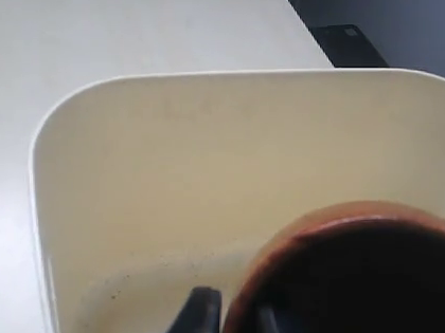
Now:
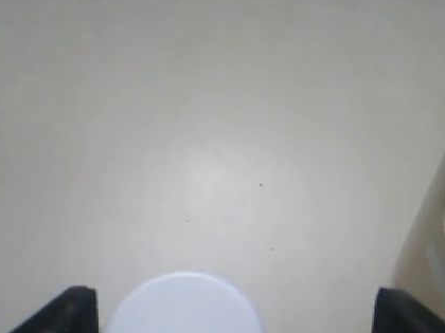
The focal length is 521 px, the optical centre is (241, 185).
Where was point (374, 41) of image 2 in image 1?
[80, 79]
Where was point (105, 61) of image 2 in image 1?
out of view
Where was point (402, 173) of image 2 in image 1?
hidden
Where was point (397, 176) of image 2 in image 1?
hidden
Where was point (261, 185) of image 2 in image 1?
out of view
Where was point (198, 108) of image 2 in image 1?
out of view
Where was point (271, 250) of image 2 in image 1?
out of view
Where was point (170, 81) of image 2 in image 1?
out of view
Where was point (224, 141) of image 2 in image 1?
out of view
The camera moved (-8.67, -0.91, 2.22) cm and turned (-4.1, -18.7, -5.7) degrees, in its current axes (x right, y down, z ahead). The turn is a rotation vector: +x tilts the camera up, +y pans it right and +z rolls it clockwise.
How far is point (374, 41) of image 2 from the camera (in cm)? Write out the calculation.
In image 1: (80, 79)
Lens distortion: small
With the camera's turn undone = (80, 79) rotated by (4.1, 18.7, 5.7) degrees = (266, 38)
Shift in x = 266 - 374 = -108 px
Pixels from centre = 266 - 241 = 25 px
Depth = (focal length * move right - pixels from centre * move ahead) / shift = (521 * (-8.67) - 25 * 2.22) / (-108) = (-4517.07 - 55.5) / (-108) = -4572.57 / (-108) = 42.3 cm
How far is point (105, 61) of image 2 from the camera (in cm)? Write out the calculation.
In image 1: out of view, so can't triangulate
Depth ≈ 40.8 cm
